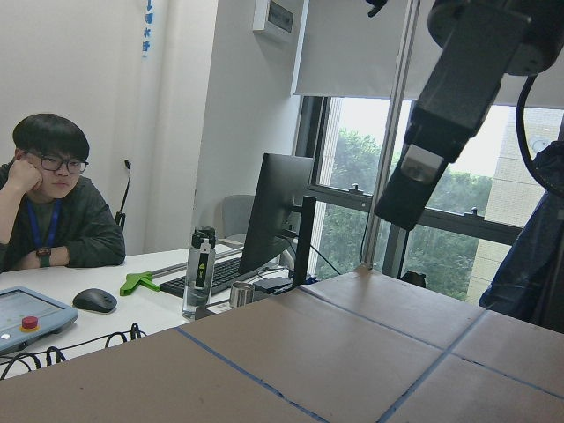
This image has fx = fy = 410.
Point (195, 76) or point (560, 346), which one's closer? Return JSON.

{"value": "point (560, 346)"}

Farther one, point (137, 133) or point (463, 360)? Return JSON.

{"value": "point (137, 133)"}

Can you tell if point (417, 342) is more than 2.2 metres away from the camera? Return JSON.

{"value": false}

How far is point (195, 76) away from point (137, 133) in meters? Return JSON.

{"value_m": 0.53}

Which is closer: point (253, 85), point (111, 235)? Return JSON.

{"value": "point (111, 235)"}

Could you work out the distance between point (560, 346) and point (463, 360) in meters? Return JSON.

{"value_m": 0.33}

